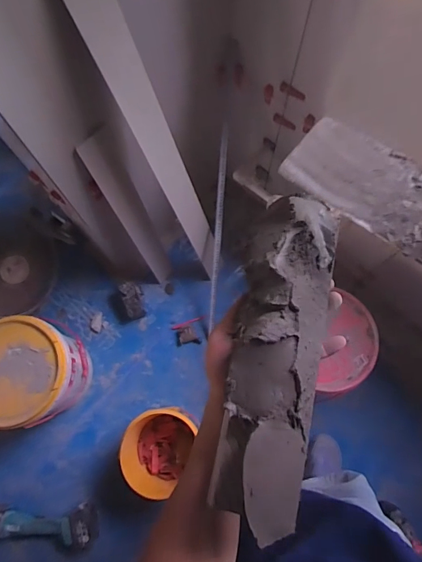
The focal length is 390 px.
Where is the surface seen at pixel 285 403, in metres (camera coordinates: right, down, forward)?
(0.072, 0.118, 0.377)

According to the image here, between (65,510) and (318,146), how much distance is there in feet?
4.483

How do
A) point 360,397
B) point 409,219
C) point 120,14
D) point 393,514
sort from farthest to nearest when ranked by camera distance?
point 360,397 > point 393,514 > point 120,14 > point 409,219

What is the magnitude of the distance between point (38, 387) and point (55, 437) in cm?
33.9

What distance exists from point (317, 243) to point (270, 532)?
0.283m

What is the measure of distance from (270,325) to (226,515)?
8.04 inches

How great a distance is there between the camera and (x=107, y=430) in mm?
1401

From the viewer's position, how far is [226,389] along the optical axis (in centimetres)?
37.9

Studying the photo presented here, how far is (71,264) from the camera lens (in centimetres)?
149.2

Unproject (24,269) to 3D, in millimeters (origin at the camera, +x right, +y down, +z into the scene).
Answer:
(-625, -38, 1307)

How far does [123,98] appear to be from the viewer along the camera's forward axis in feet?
2.506

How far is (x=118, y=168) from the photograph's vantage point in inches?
39.31

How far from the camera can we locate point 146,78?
2.544 ft

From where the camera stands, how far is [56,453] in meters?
1.330

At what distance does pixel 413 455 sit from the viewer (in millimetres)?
1412

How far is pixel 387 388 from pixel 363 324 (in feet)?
1.568

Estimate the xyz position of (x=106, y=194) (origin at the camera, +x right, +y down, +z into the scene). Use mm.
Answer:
(-271, -224, 1004)

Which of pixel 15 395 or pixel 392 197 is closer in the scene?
pixel 392 197

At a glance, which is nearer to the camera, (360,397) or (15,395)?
(15,395)

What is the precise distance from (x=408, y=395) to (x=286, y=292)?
1.332 meters

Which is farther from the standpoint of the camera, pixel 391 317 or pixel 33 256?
pixel 391 317

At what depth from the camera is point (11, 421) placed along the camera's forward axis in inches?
42.39

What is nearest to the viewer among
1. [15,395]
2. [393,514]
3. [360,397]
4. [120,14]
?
[120,14]
